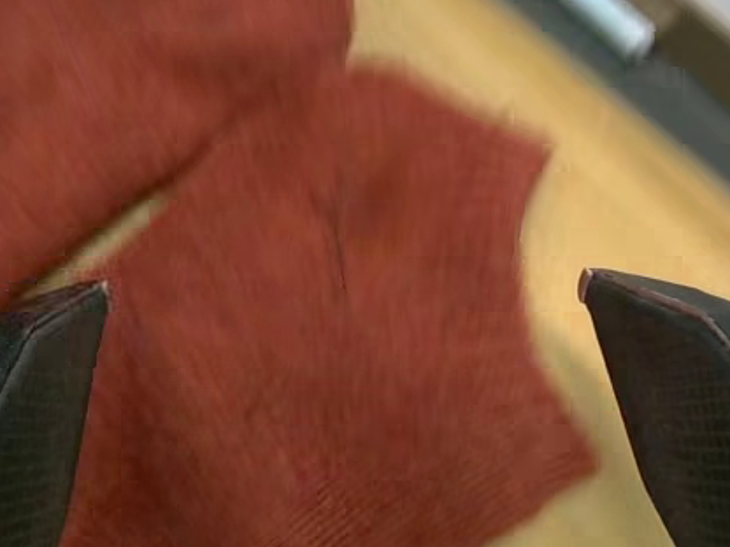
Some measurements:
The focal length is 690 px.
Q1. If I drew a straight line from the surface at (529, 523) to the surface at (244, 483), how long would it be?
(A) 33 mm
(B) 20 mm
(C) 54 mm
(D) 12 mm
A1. C

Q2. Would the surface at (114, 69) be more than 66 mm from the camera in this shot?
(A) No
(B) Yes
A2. B

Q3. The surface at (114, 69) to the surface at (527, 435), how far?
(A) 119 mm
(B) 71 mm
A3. A

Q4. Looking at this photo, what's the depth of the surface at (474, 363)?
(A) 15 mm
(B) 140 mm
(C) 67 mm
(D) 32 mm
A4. B

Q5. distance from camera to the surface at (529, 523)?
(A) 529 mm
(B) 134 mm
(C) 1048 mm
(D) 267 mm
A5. B

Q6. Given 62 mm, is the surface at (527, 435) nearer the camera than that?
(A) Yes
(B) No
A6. B

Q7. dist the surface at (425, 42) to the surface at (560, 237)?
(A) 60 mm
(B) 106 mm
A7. A

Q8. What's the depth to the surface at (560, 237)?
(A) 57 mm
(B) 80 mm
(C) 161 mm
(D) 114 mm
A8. C

